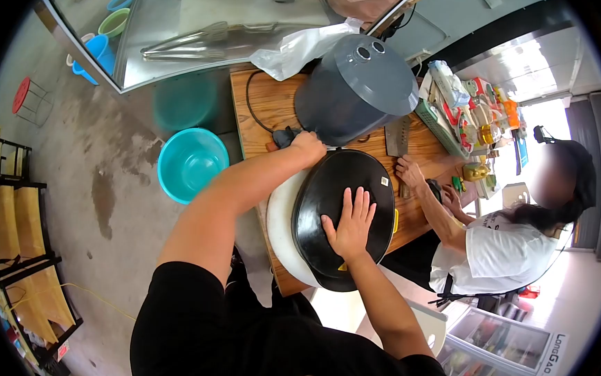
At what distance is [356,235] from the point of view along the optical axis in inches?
17.52

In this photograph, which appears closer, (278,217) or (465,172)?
(278,217)

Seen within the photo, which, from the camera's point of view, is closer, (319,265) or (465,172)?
(319,265)

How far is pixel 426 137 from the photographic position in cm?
80.5

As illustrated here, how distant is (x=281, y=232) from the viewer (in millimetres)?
530

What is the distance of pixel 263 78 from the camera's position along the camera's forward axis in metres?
0.576

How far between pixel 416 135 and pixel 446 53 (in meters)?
0.649

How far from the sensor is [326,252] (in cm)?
46.8

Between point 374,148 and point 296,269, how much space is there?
47.7 centimetres

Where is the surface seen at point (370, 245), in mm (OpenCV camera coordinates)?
(204, 165, 576)

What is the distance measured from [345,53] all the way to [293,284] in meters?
0.594

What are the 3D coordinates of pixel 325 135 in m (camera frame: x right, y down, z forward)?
(0.074, -0.156, 0.616)

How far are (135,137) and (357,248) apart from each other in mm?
1386

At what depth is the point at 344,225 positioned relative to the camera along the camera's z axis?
1.490 feet

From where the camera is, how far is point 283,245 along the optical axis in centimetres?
53.4

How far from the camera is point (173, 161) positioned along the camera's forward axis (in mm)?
961

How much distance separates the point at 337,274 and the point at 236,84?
59.4 cm

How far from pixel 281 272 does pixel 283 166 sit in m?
0.326

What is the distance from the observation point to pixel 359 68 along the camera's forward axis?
382 mm

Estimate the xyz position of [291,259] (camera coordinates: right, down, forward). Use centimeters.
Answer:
(-2.3, 18.6, 53.6)

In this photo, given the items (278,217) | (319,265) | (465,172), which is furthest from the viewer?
(465,172)

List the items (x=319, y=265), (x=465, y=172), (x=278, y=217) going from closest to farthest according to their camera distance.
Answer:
(x=319, y=265), (x=278, y=217), (x=465, y=172)
